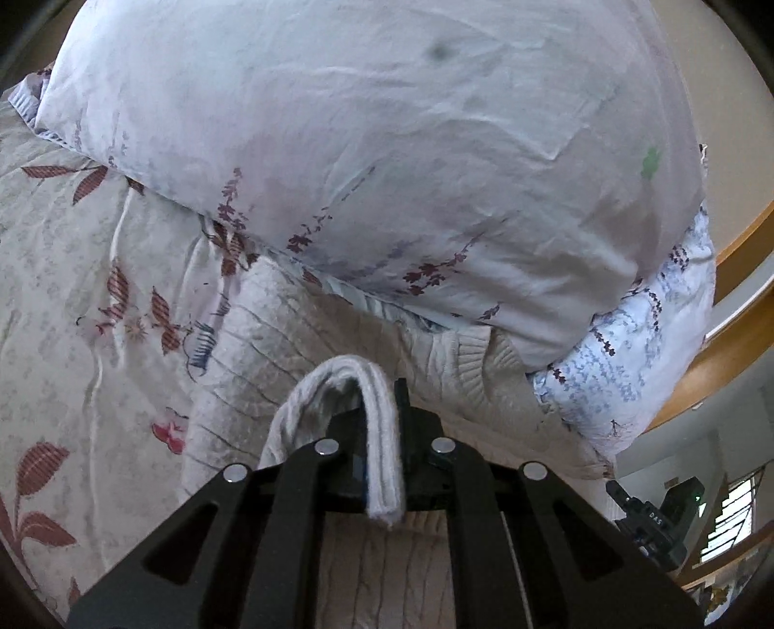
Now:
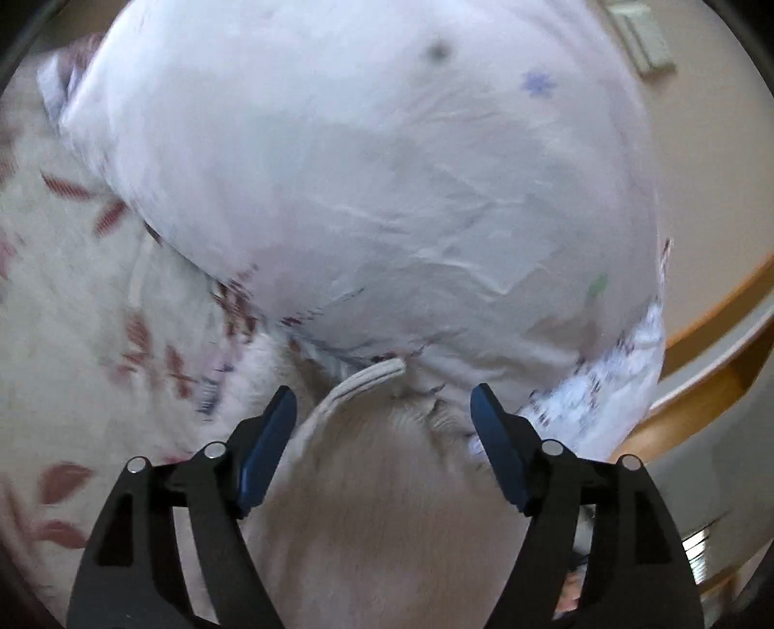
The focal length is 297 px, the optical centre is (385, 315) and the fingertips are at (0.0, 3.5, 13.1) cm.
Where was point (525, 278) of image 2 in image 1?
[572, 140]
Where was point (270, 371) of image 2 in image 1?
[272, 295]
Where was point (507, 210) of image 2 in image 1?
[527, 55]
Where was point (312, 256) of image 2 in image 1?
[301, 137]
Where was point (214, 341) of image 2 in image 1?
[209, 282]
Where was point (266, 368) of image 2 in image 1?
[266, 292]
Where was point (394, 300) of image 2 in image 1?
[417, 178]
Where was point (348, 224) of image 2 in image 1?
[337, 85]
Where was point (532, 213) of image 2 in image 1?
[557, 59]
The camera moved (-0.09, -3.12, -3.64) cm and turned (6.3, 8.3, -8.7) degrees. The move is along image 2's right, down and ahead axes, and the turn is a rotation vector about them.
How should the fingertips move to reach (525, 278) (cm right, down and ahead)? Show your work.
In image 1: (572, 140)
Lens distortion: too large to triangulate
Estimated depth ≈ 14.4 cm
Right of the camera ≈ 7.4 cm
Down from the camera ≈ -2.0 cm
Offset = (right, down, depth) - fingertips = (7.4, -2.0, 14.4) - (0.0, 3.5, 13.1) = (7.4, -5.5, 1.3) cm
Between the fingers? no
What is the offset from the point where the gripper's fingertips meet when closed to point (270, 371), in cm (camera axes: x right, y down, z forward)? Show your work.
In image 1: (272, 295)
Lens distortion: too large to triangulate
Estimated depth ≈ 13.8 cm
Right of the camera ≈ -5.7 cm
Down from the camera ≈ 2.8 cm
Offset = (right, down, depth) - fingertips = (-5.7, 2.8, 13.8) - (0.0, 3.5, 13.1) = (-5.7, -0.7, 0.7) cm
Between the fingers? no
